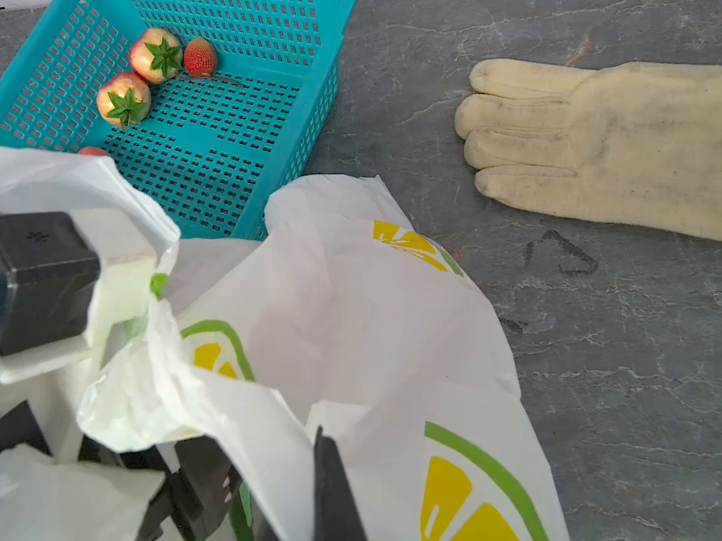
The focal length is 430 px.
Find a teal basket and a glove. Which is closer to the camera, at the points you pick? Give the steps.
Teal basket: at (223, 142), depth ≈ 45.9 cm
Glove: at (694, 150), depth ≈ 31.6 cm
Depths: 31.6 < 45.9
Closer: glove
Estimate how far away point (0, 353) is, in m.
0.12
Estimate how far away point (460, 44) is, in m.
0.42
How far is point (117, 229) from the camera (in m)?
0.13
